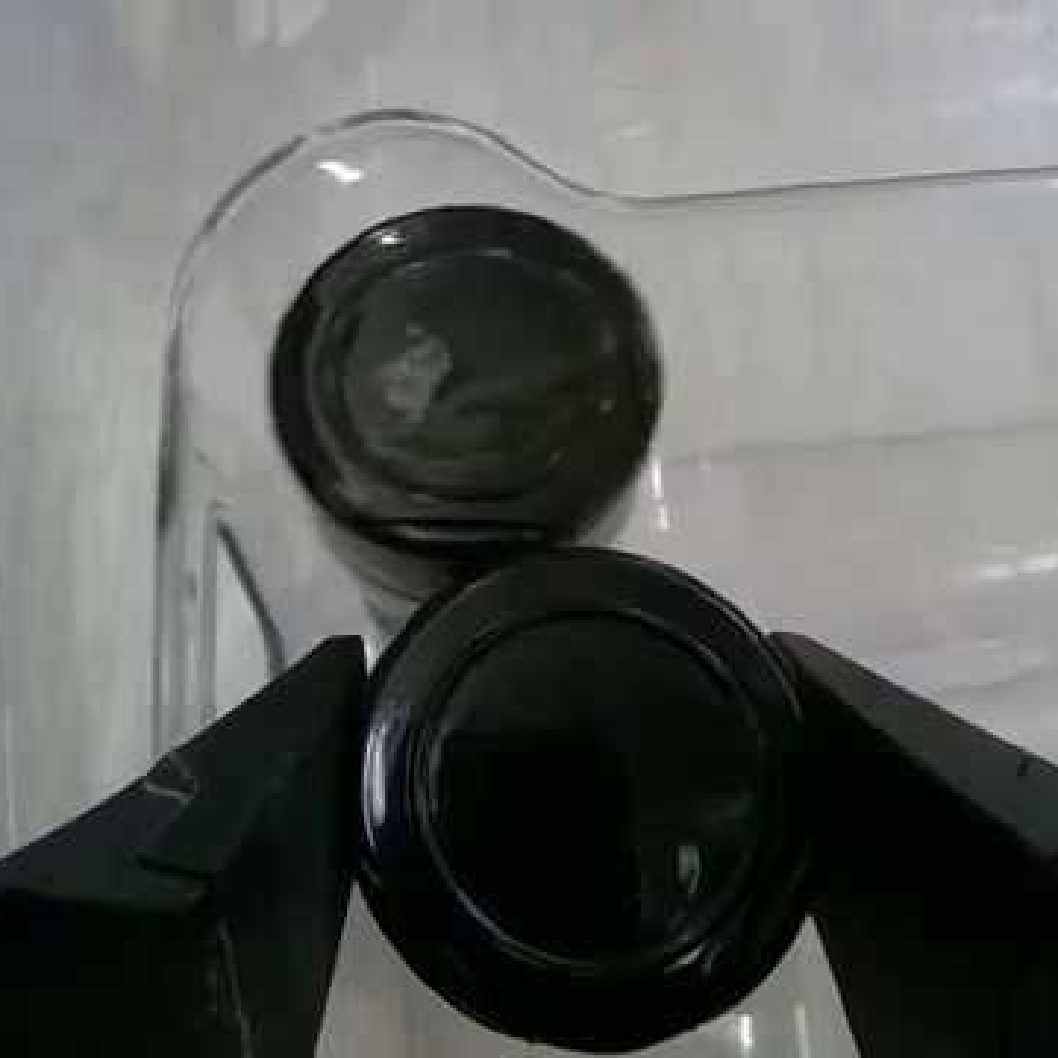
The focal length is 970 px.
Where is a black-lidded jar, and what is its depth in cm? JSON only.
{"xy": [462, 362], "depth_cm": 10.5}
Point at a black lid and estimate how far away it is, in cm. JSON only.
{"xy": [589, 850], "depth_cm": 8.9}
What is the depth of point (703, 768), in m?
0.09
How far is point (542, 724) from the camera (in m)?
0.09
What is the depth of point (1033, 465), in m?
0.22
